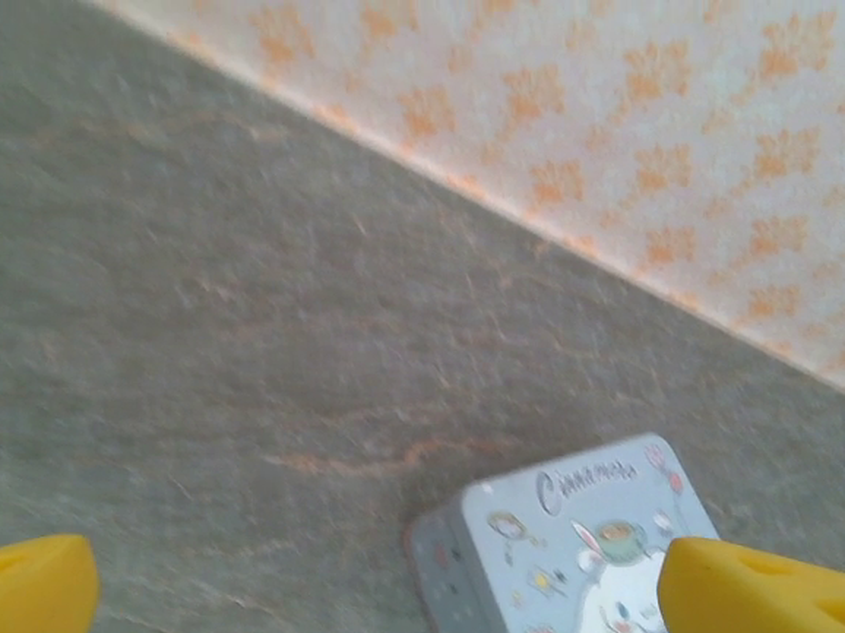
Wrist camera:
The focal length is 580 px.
(1) In this image, is the pale-blue rectangular cartoon tin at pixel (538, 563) less than 4 inches from the tips of the fingers? Return a boolean.
Solution: false
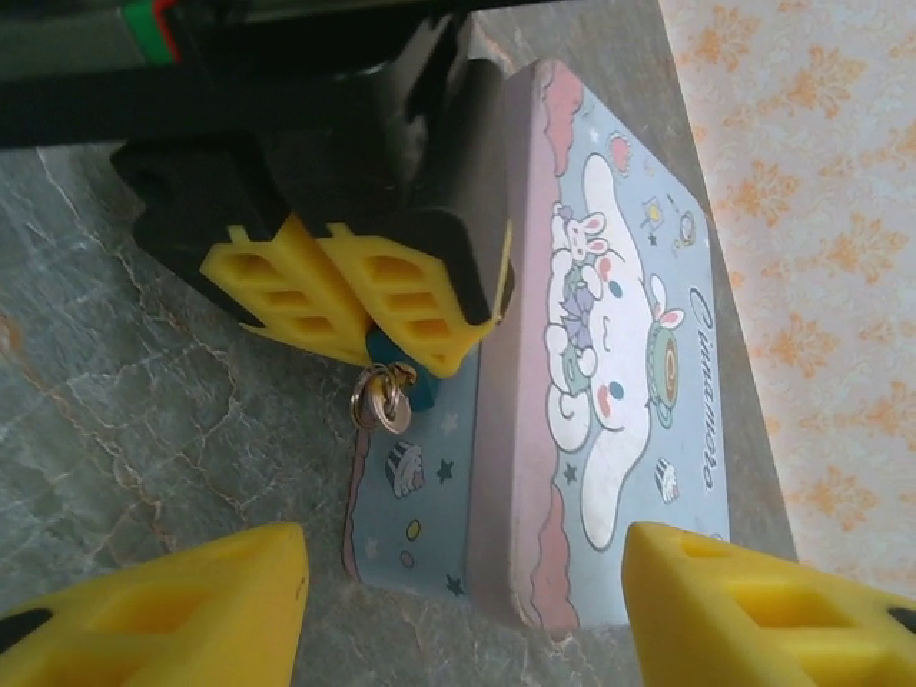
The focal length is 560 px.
(2) In this image, is the small metal key less than 1 inch from the tips of the fingers? Return a boolean.
Solution: false
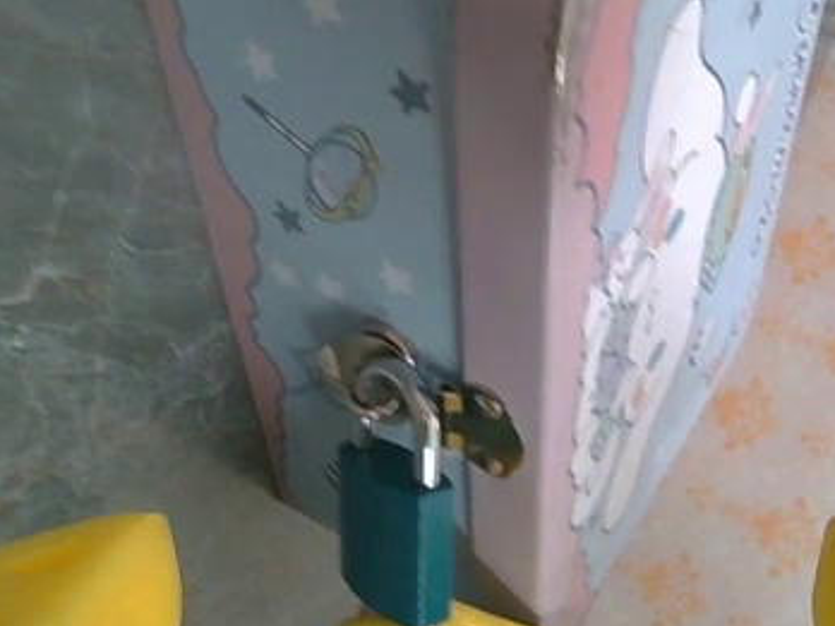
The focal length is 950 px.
(3) In this image, is the padlock less than 1 inch from the tips of the fingers? Return a boolean.
Solution: false
